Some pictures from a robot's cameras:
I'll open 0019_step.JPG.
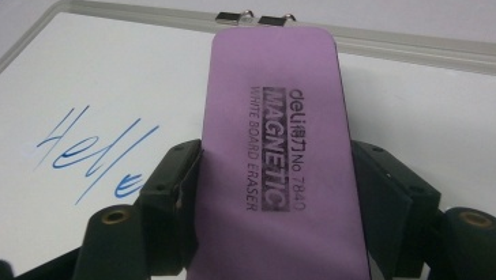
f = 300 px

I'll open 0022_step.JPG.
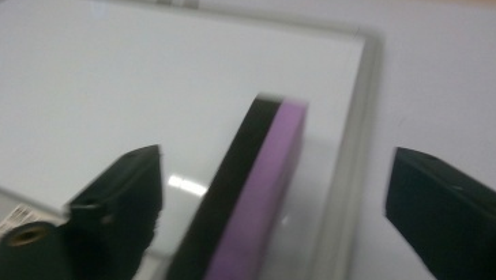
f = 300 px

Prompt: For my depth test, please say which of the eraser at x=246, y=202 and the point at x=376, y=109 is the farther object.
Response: point at x=376, y=109

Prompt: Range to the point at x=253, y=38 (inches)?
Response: 11.2

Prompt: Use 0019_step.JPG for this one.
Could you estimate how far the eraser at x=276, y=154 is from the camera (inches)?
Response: 3.5

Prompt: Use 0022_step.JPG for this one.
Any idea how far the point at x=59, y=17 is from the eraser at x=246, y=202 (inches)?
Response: 13.1

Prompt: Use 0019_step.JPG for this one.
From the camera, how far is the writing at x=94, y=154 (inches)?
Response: 7.2

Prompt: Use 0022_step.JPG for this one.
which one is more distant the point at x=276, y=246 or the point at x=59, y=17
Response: point at x=59, y=17

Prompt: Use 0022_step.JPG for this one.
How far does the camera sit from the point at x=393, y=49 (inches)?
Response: 10.9

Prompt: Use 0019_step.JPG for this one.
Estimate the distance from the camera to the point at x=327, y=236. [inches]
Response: 3.1

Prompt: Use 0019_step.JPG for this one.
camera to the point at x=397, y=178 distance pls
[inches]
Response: 2.8

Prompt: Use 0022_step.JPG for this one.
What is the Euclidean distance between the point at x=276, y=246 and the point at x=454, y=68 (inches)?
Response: 8.8

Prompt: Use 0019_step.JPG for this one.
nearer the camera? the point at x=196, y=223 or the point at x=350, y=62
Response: point at x=196, y=223

